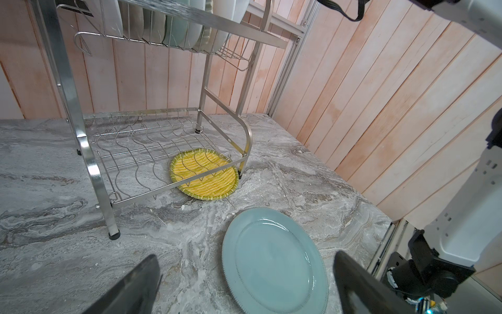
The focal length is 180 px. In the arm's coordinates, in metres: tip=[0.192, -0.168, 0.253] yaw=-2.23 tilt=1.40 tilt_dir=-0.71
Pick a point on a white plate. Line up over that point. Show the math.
White plate: at (115, 27)
Going straight down, the gripper lands: below the picture
Gap right in the picture ≈ -0.164 m
Gap up in the picture ≈ 0.199 m
Picture right, in the arm's axes = (cos(yaw), sin(yaw)) = (cos(-2.23), sin(-2.23)) = (-0.612, -0.790)
Picture up, in the arm's axes = (-sin(yaw), cos(yaw)) = (0.790, -0.612)
Move = gap right * picture right + gap up * picture up = -0.164 * (-0.612, -0.790) + 0.199 * (0.790, -0.612) = (0.258, 0.008) m
New position = tip + move = (0.192, -0.168) + (0.258, 0.008) = (0.450, -0.160) m
Length of the move = sqrt(0.258^2 + 0.008^2) = 0.258 m
Lined up already (within 0.02 m)? 0.258 >= 0.02, so no
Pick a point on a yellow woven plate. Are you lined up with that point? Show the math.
Yellow woven plate: at (190, 162)
Going straight down, the gripper lands: below the picture
Gap right in the picture ≈ -0.083 m
Gap up in the picture ≈ 0.334 m
Picture right, in the arm's axes = (cos(yaw), sin(yaw)) = (cos(-2.23), sin(-2.23)) = (-0.612, -0.790)
Picture up, in the arm's axes = (-sin(yaw), cos(yaw)) = (0.790, -0.612)
Move = gap right * picture right + gap up * picture up = -0.083 * (-0.612, -0.790) + 0.334 * (0.790, -0.612) = (0.315, -0.139) m
New position = tip + move = (0.192, -0.168) + (0.315, -0.139) = (0.507, -0.307) m
Length of the move = sqrt(0.315^2 + (-0.139)^2) = 0.344 m
Lined up (within 0.02 m)? 0.344 >= 0.02, so no
